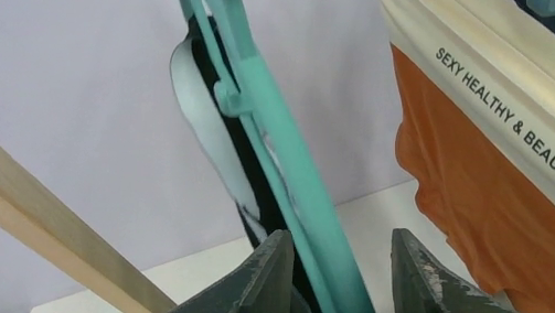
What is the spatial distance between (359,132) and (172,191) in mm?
239

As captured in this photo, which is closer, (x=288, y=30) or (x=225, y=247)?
(x=288, y=30)

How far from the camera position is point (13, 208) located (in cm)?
21.7

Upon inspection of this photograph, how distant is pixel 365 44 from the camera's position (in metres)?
0.499

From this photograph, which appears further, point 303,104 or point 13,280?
point 13,280

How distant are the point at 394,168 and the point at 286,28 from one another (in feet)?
0.934

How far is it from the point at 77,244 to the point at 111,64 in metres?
0.256

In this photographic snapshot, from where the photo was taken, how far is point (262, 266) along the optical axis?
108 mm

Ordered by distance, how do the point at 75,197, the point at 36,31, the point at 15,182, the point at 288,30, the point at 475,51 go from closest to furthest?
the point at 15,182 → the point at 475,51 → the point at 36,31 → the point at 288,30 → the point at 75,197

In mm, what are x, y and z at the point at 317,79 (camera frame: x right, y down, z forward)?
(45, -83, 521)

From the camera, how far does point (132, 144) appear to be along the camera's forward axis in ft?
1.763

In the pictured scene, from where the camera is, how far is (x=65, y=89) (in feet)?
1.556

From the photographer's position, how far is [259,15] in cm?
45.4

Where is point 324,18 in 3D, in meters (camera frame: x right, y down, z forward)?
(0.048, -0.135, 0.469)

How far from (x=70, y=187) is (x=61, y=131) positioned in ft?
0.273

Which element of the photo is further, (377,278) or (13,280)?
(13,280)

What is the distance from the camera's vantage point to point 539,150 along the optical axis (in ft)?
0.743

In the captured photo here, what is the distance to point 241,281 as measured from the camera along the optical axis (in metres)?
0.100

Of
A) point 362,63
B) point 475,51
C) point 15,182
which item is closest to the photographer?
point 15,182

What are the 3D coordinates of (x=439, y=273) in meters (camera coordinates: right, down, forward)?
(0.035, 0.025, 0.098)

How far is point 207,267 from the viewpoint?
2.237 feet

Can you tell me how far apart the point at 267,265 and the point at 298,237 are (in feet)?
0.074

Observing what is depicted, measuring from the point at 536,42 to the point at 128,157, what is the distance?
435 mm
